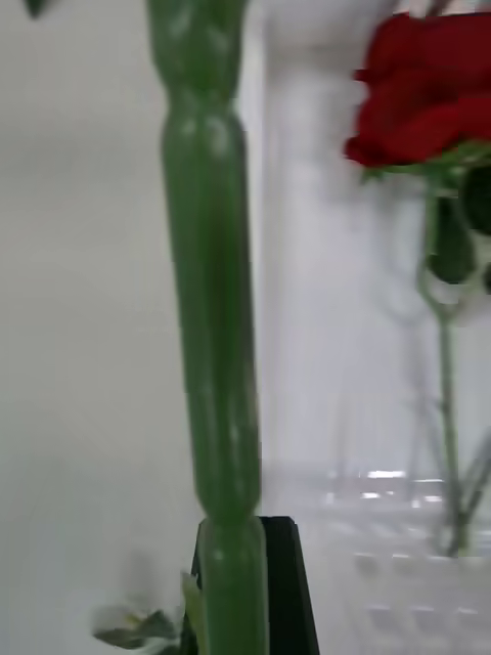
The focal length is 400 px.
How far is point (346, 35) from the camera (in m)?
0.231
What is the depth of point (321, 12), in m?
0.234
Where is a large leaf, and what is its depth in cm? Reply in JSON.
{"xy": [452, 256], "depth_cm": 24.2}
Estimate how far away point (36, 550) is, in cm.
30.3
